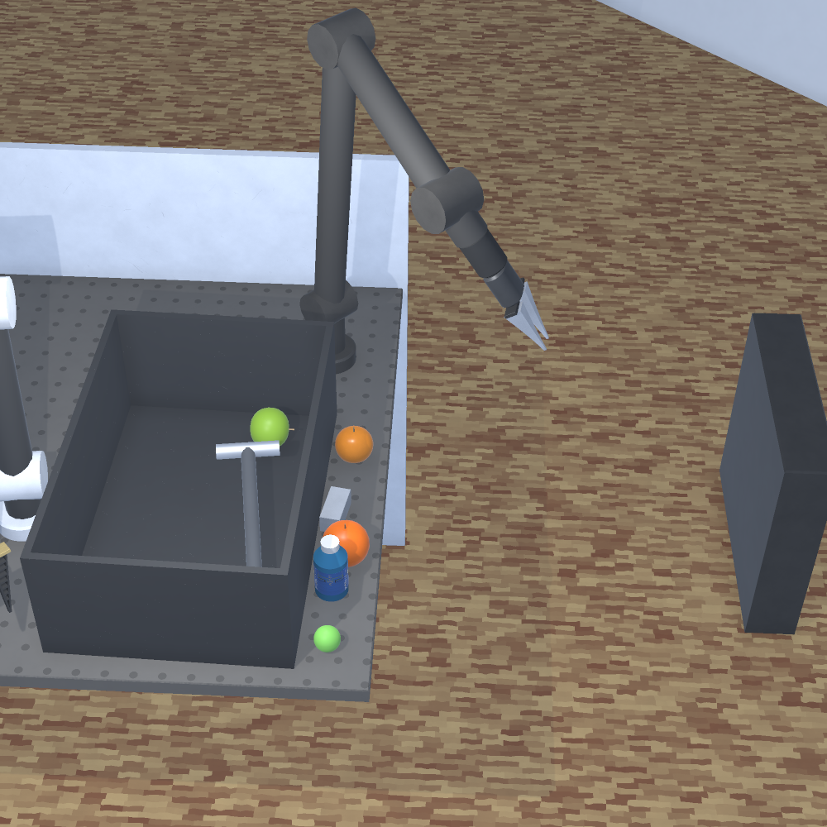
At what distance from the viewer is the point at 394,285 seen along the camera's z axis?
3.054 meters

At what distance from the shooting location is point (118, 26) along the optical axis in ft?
18.106

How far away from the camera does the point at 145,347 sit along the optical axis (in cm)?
267.6

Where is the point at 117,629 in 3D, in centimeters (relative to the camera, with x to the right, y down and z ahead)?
(-45.9, 33.5, 229.0)

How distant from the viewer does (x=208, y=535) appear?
2529 millimetres

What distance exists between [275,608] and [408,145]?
0.726m

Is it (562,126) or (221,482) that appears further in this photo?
(562,126)

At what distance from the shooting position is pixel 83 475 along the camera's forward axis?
2470 millimetres

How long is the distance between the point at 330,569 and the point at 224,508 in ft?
0.970

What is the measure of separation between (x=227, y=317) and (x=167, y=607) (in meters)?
0.601

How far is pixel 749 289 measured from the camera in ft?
14.288

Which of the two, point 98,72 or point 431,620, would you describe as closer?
point 431,620

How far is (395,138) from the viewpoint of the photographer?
2255mm

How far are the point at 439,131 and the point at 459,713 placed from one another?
2.398 metres

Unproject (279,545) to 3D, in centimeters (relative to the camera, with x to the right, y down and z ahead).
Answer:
(-22.7, 22.4, 251.4)

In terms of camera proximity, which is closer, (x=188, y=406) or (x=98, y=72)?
(x=188, y=406)

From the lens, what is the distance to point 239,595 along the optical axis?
7.264 feet

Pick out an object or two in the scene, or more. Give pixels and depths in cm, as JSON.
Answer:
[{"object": "bottle", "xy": [331, 570], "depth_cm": 237.4}, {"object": "ball", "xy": [327, 638], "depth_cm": 231.9}]
